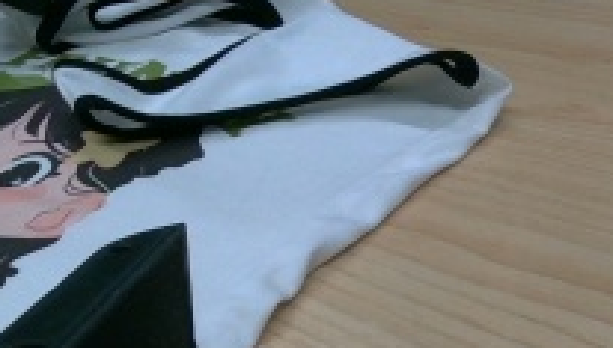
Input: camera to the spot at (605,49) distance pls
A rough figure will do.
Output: 0.32 metres
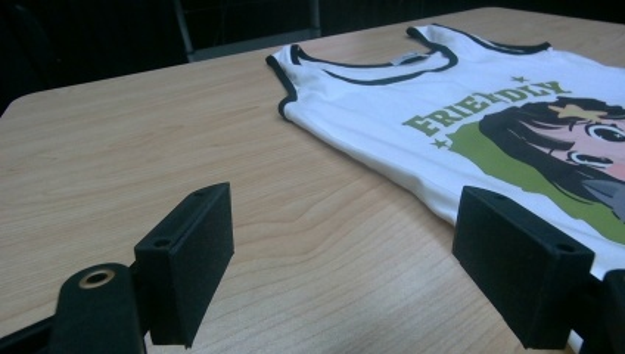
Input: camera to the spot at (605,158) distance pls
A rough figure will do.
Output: 0.21 metres
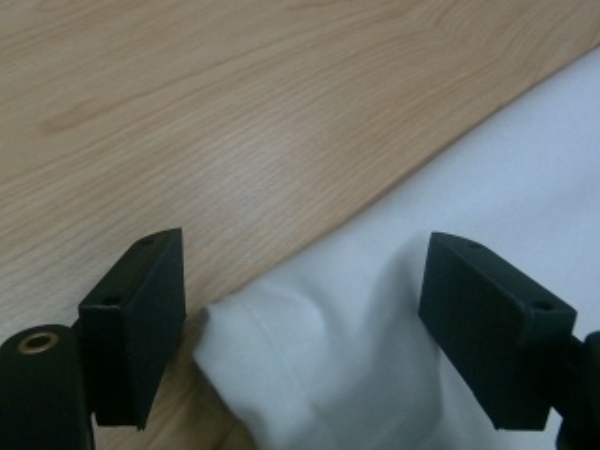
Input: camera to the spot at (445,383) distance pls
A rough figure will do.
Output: 0.09 metres
